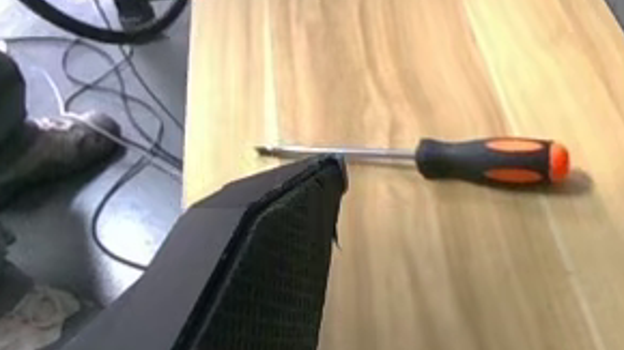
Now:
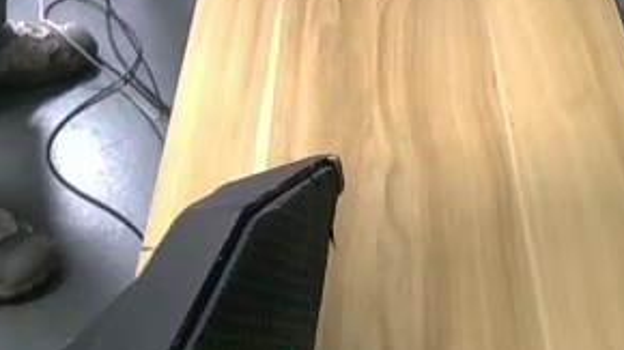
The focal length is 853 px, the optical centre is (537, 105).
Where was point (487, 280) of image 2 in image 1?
[495, 201]
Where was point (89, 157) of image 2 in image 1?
[133, 230]
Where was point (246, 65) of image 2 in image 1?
[245, 68]
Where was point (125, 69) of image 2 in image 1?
[150, 143]
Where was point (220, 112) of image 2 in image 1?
[229, 111]
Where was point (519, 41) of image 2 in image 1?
[491, 1]
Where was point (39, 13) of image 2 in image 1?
[60, 109]
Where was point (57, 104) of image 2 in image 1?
[93, 187]
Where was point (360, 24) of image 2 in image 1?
[342, 15]
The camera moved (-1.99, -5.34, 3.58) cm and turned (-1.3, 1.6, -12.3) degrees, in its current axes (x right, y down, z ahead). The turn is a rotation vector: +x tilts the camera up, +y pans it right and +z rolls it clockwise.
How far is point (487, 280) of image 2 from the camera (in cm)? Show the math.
In image 1: (495, 201)
Lens distortion: small
Corrected for the turn = (495, 201) rotated by (1.3, -1.6, 12.3) degrees = (454, 168)
Shift in y = 168 - 280 = -112 px
Pixels from centre = 168 - 105 = 63 px
Depth = (focal length * move down - pixels from centre * move ahead) / shift = (853 * (-5.34) - 63 * 3.58) / (-112) = (-4555.02 - 225.54) / (-112) = -4780.56 / (-112) = 42.7 cm
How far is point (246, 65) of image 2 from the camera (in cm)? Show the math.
In image 1: (245, 68)
Lens distortion: small
Corrected for the turn = (245, 68) rotated by (1.3, -1.6, 12.3) degrees = (235, -16)
Shift in y = -16 - 65 = -81 px
Pixels from centre = -16 - 105 = -121 px
Depth = (focal length * move down - pixels from centre * move ahead) / shift = (853 * (-5.34) - (-121) * 3.58) / (-81) = (-4555.02 - (-433.18)) / (-81) = -4121.84 / (-81) = 50.9 cm
